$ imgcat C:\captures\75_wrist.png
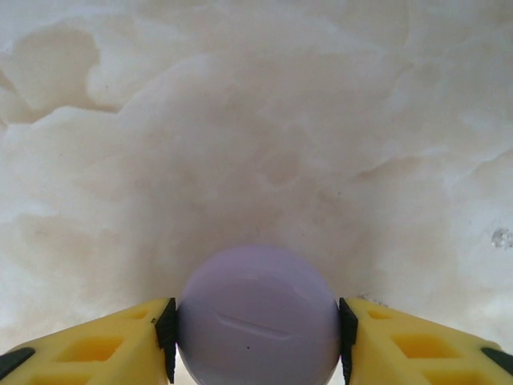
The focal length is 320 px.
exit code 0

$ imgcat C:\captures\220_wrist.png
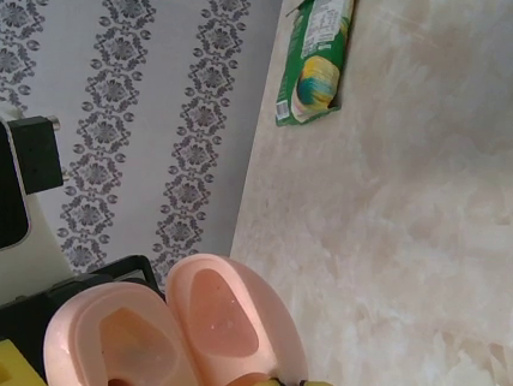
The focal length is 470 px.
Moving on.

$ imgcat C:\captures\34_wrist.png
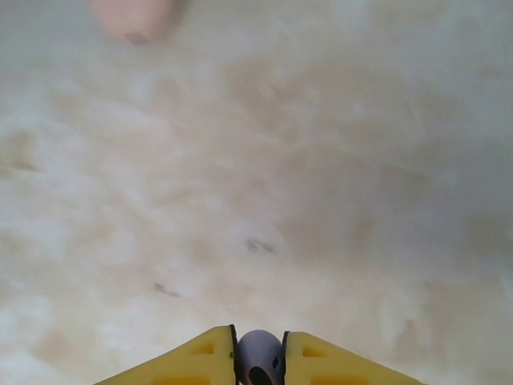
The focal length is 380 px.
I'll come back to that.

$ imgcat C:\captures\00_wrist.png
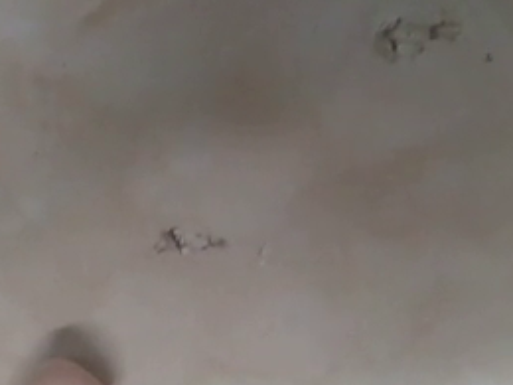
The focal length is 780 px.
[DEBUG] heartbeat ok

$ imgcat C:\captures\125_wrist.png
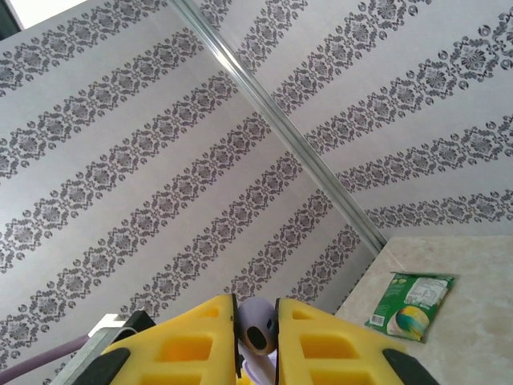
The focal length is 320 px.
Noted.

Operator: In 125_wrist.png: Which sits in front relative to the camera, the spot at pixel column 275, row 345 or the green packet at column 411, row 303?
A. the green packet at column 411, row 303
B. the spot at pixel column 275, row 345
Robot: B
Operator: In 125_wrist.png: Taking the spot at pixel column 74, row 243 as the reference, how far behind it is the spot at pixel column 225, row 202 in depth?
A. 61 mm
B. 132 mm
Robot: B
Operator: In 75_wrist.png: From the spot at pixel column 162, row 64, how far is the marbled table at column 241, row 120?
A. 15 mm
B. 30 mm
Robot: B
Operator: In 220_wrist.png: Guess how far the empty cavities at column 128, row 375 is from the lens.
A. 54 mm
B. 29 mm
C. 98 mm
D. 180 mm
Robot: C
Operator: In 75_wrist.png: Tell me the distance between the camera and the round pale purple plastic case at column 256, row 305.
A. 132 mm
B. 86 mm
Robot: B
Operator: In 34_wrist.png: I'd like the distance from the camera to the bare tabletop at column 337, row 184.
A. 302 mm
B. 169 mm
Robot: B
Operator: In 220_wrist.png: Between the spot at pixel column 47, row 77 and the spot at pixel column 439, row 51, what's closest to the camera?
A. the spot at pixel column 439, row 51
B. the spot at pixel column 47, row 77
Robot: A
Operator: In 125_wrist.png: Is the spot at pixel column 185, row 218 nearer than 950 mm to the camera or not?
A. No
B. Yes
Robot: B
